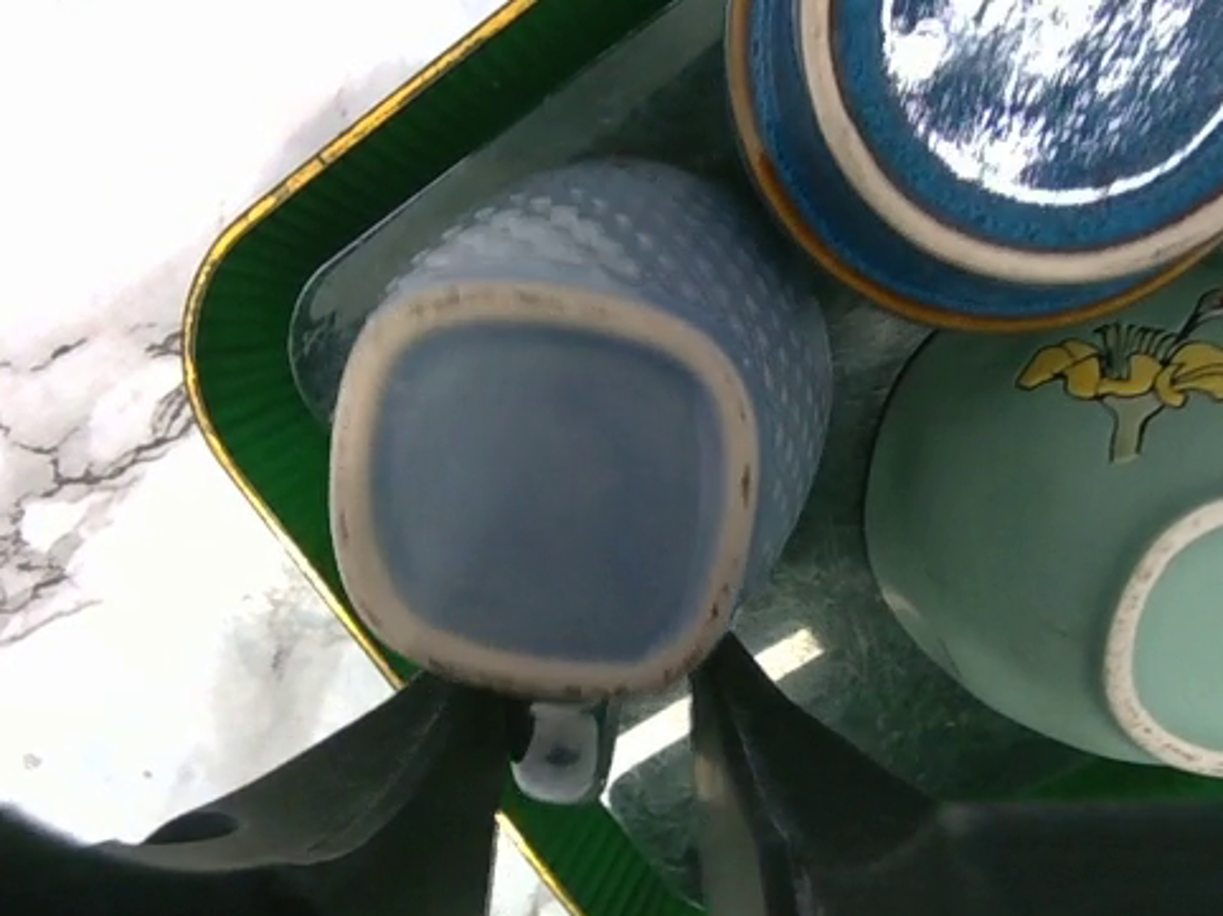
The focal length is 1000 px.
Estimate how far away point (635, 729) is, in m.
0.206
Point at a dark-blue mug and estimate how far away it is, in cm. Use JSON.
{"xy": [1066, 52], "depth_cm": 8.8}
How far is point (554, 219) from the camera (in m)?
0.111
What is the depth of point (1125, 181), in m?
0.092
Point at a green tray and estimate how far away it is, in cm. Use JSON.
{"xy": [265, 305], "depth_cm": 17.8}
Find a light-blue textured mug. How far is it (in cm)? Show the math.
Position in the image: (556, 445)
Edge pixels: (384, 298), (745, 590)
Size in pixels = √((745 - 384)² + (590 - 298)²) = 464 px
Actual size ≈ 4.8 cm
Depth = focal length · actual size / size in pixels = 1000 · 4.8 / 464 = 10.3 cm
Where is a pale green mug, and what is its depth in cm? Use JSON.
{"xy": [1140, 559], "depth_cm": 12.2}
